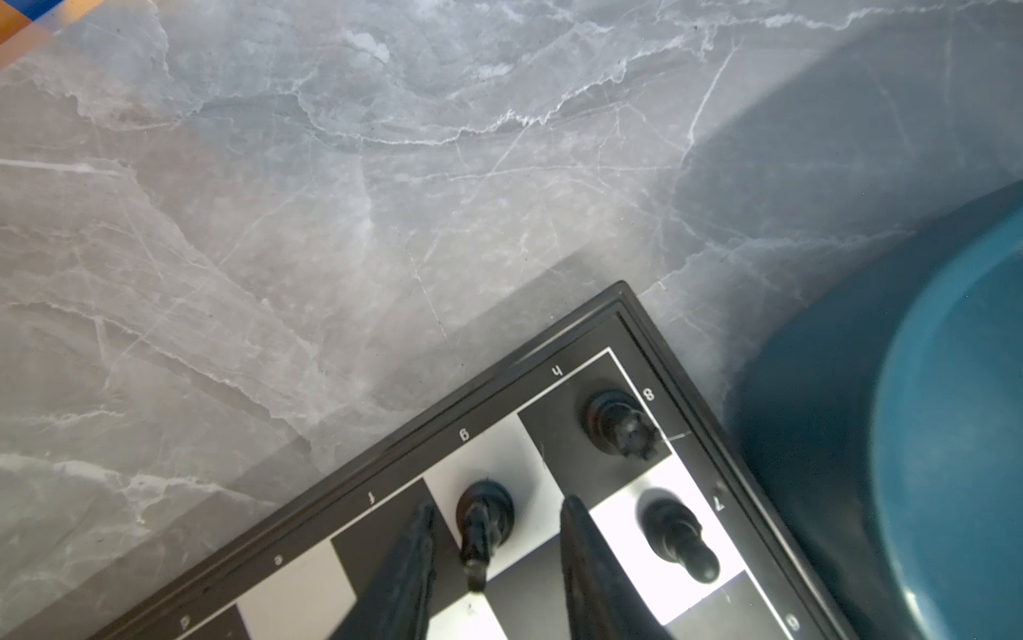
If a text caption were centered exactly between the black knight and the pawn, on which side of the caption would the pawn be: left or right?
right
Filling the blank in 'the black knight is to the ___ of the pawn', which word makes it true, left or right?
left
